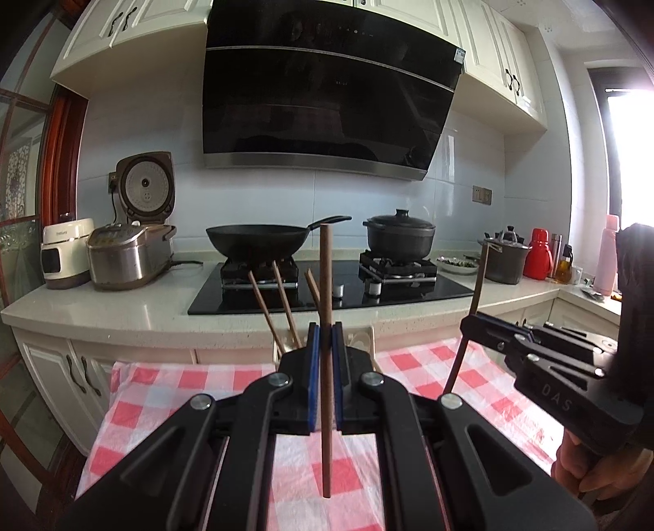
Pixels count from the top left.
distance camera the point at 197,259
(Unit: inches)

36.2 in.

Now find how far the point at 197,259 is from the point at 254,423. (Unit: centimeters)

99.4 cm.

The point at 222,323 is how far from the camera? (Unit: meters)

0.466 m.

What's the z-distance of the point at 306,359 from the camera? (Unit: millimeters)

94 mm.

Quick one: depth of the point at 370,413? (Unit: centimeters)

6.8 cm.

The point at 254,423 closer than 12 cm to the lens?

Yes.

